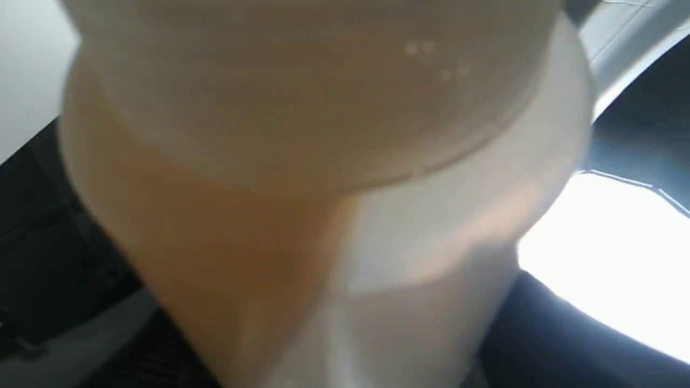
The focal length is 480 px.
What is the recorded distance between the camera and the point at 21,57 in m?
0.328

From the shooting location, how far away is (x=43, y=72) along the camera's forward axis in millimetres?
356

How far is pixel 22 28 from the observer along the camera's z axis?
0.312m

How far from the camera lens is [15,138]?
37.5cm

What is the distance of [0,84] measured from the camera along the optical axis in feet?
1.072

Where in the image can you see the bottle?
(323, 161)
